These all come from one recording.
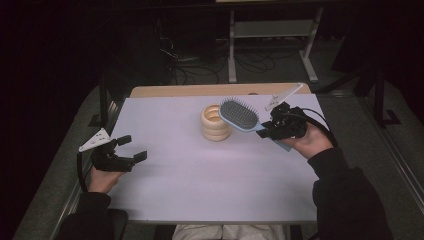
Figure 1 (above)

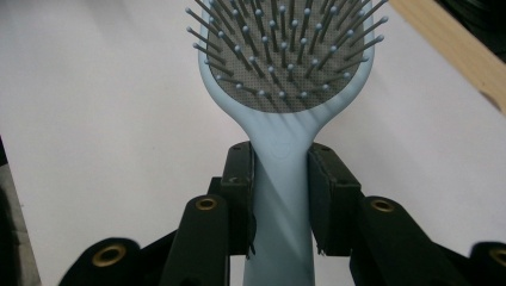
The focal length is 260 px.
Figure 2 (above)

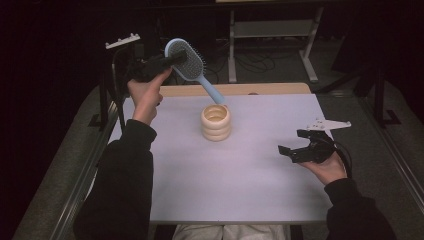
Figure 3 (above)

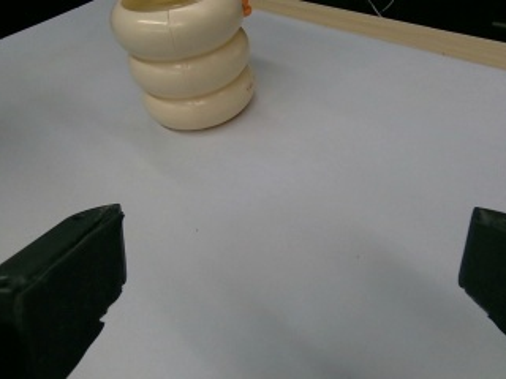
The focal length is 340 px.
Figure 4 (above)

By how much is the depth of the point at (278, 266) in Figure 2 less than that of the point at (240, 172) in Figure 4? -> 18.0 centimeters
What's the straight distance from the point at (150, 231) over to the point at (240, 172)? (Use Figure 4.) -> 7.8 centimeters
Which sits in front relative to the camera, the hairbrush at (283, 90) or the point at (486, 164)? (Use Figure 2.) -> The hairbrush at (283, 90)
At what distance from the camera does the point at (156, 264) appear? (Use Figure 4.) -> 21.8 centimeters
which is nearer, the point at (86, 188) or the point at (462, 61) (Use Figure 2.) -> The point at (86, 188)
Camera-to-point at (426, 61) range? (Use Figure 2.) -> 33.1 centimeters
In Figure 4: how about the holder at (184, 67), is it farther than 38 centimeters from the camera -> No
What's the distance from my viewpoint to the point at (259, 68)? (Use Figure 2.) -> 9.4 centimeters
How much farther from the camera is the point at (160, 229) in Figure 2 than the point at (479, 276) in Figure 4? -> 16.1 centimeters
